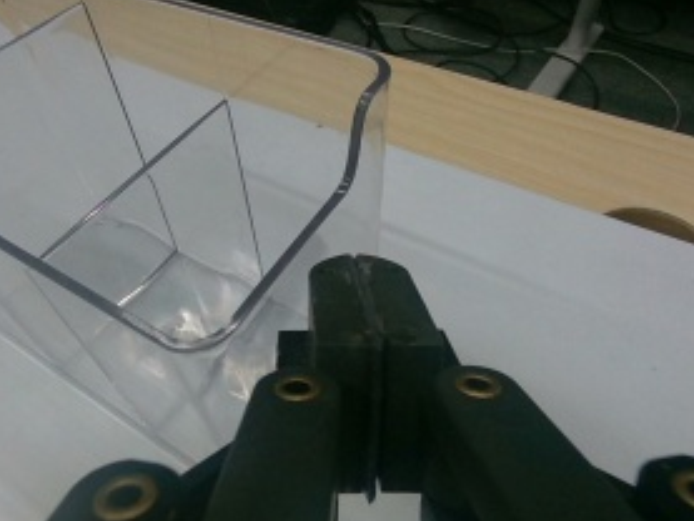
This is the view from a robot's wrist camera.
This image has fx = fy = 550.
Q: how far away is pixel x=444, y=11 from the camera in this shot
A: 160.4 centimeters.
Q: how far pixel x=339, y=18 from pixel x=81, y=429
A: 161.1 centimeters.
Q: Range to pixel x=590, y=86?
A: 136.5 centimeters.
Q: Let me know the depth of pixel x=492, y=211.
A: 21.2 centimeters.
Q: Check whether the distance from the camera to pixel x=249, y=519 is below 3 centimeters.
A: No.
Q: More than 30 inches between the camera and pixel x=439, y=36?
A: Yes.
